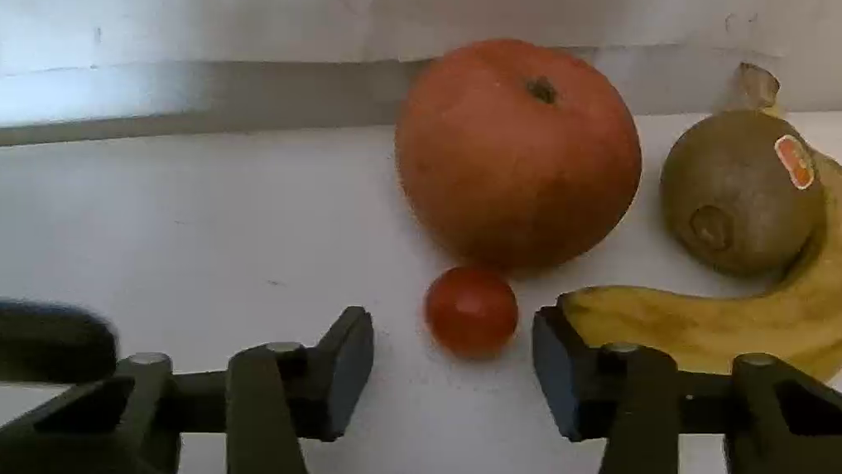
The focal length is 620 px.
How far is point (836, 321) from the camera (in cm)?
15.4
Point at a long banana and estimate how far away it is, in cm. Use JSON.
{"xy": [817, 318], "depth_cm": 15.5}
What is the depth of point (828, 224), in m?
0.182
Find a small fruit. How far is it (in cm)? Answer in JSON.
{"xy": [738, 187], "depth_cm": 17.6}
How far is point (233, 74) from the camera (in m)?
0.194
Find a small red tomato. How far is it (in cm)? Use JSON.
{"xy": [472, 311], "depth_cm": 15.8}
